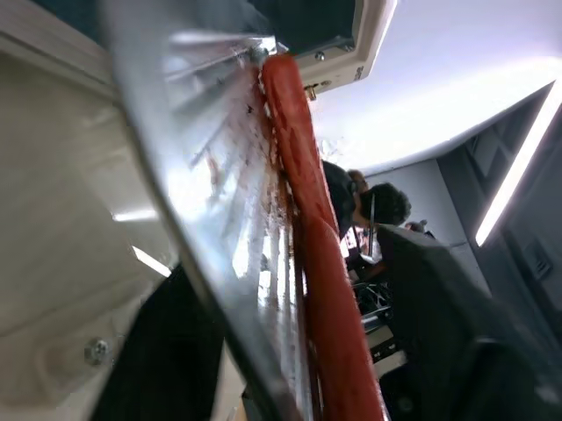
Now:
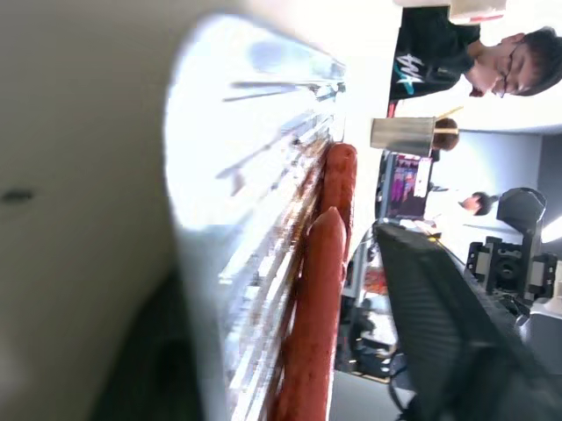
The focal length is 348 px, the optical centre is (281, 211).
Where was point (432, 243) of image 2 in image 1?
on the gripper
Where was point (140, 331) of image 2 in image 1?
on the gripper
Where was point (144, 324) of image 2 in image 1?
on the gripper
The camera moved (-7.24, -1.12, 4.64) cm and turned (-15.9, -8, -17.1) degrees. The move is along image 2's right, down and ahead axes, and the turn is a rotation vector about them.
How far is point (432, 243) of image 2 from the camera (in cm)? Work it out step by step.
Match in image 1: it moves with the camera, so can't triangulate
Depth: about 7.9 cm
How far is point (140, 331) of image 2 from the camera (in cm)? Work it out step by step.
Match in image 1: it moves with the camera, so can't triangulate
Depth: about 6.3 cm
